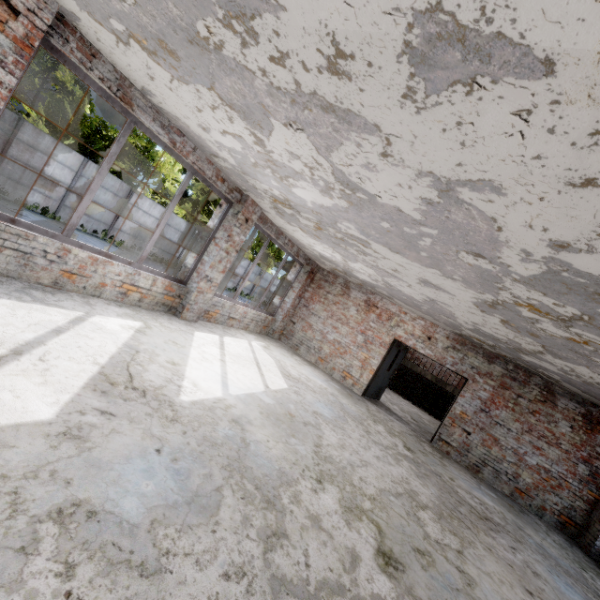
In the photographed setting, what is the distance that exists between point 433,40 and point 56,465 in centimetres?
333

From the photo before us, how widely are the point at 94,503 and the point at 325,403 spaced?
5.36 meters

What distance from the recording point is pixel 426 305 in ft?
24.6

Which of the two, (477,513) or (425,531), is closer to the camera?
(425,531)

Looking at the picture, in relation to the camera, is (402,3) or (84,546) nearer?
(402,3)

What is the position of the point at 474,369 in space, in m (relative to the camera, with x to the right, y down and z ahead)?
(5.13, 2.05, 8.80)

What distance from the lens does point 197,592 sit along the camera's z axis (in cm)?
173

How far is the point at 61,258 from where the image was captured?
4.52 m

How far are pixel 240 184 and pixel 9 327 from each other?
14.7ft

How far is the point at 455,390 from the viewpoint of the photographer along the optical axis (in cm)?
1526

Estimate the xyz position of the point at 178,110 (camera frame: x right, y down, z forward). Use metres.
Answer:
(-1.71, -2.67, 4.22)

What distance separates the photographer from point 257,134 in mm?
3574

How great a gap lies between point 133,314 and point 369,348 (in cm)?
719

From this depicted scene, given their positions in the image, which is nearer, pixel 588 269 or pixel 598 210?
pixel 598 210

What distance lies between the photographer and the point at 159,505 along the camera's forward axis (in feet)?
6.98

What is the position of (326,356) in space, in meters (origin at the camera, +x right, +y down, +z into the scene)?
(0.94, 1.99, 10.54)

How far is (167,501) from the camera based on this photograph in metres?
2.20

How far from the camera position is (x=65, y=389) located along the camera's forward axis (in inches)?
106

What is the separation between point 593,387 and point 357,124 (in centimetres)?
743

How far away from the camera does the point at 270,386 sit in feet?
19.1

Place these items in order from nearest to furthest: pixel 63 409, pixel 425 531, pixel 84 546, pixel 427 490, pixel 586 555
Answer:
1. pixel 84 546
2. pixel 63 409
3. pixel 425 531
4. pixel 427 490
5. pixel 586 555

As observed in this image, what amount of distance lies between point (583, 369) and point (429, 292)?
114 inches

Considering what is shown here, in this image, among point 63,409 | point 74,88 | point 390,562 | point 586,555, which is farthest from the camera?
point 74,88
